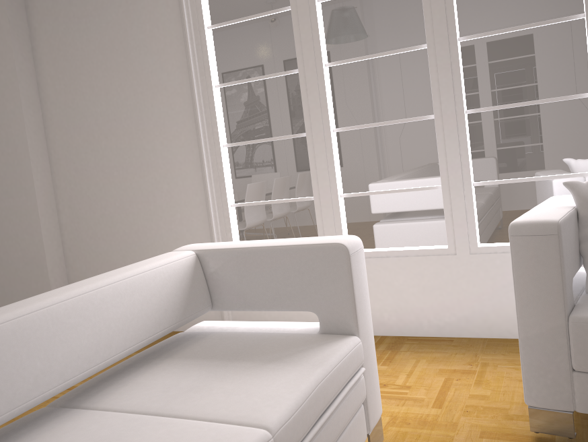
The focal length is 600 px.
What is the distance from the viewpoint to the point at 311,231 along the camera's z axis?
3.89 metres

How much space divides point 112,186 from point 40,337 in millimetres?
2918

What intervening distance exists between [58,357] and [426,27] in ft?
8.66

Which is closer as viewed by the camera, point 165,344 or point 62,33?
point 165,344

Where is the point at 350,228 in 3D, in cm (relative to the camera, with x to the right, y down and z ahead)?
(36, 5, 378)

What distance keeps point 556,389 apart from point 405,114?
1814 millimetres

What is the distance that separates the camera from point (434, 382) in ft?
9.72

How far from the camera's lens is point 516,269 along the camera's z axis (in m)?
2.26

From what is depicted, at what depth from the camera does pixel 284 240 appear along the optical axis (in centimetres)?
237

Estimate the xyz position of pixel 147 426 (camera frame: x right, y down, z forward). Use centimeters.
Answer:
(-39, 54, 159)

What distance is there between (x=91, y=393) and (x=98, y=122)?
2945mm

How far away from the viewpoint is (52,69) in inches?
177

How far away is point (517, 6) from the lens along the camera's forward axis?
10.5 feet

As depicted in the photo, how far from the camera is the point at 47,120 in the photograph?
461 centimetres

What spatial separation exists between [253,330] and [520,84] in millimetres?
2003

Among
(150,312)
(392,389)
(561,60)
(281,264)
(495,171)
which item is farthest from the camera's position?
(495,171)

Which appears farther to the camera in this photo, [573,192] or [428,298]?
[428,298]

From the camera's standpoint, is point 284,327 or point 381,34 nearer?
point 284,327

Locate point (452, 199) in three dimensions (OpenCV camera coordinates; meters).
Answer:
(0.91, -0.12, 3.45)

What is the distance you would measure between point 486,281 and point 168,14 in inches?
106

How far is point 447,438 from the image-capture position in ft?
7.90

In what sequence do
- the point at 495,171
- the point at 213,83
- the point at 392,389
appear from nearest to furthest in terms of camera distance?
the point at 392,389
the point at 495,171
the point at 213,83

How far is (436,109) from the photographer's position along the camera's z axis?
3.41 m
